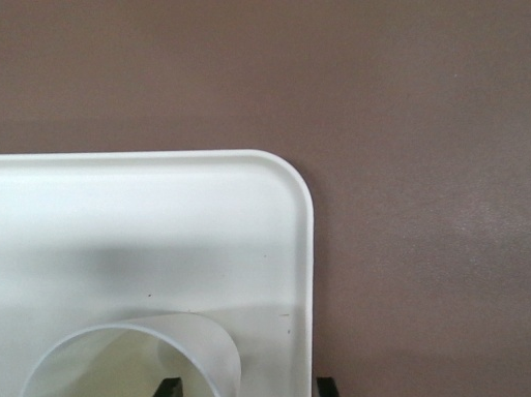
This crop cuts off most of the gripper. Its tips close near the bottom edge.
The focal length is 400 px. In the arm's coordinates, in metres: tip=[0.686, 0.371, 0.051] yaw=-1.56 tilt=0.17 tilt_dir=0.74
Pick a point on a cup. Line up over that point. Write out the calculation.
Cup: pixel (94, 393)
Spot straight below the gripper: (246, 395)
Error right in the image ≈ -0.071 m
Error up in the image ≈ -0.004 m
Image right, in the arm's axes = (cos(yaw), sin(yaw)) = (cos(-1.56), sin(-1.56)) = (0.011, -1.000)
Image up, in the arm's axes = (-sin(yaw), cos(yaw)) = (1.000, 0.011)
Move = error right × image right + error up × image up = -0.071 × (0.011, -1.000) + (-0.004) × (1.000, 0.011) = (-0.005, 0.071) m
New position = tip + move = (0.686, 0.371) + (-0.005, 0.071) = (0.681, 0.442) m
Length of the move = √((-0.005)² + 0.071²) = 0.071 m
Already lined up (within 0.02 m)? 0.071 ≥ 0.02, so no
